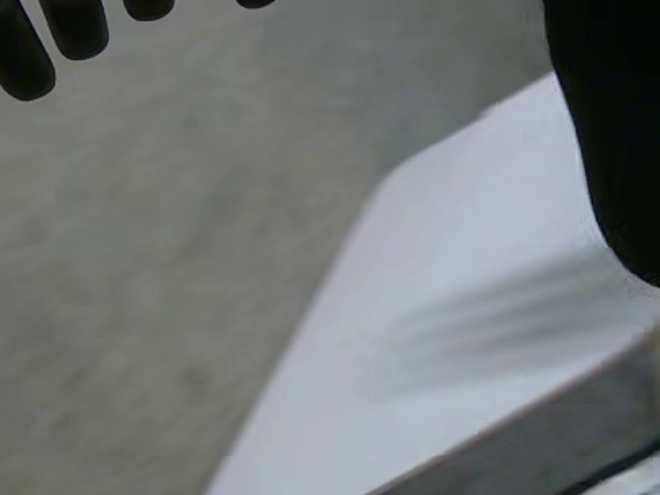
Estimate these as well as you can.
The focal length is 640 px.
Check: pixel (x=39, y=179) nearer than 90 cm to camera?
a) No
b) Yes
=> b
How do pixel (x=60, y=194) and pixel (x=495, y=438) compare, which is closer to the camera?
a) pixel (x=60, y=194)
b) pixel (x=495, y=438)
=> b
Could you estimate how far pixel (x=238, y=438) is from the camera?
a) 306.6 cm
b) 65.1 cm
c) 30.0 cm
d) 141.3 cm
=> b
From the camera's point of view, is pixel (x=168, y=230) or pixel (x=475, y=427) farther away?
a) pixel (x=168, y=230)
b) pixel (x=475, y=427)
=> a
If I'm looking through this camera, how far away is pixel (x=285, y=121)?
a) 83.7 cm
b) 123.6 cm
c) 182.7 cm
d) 270.1 cm
=> a
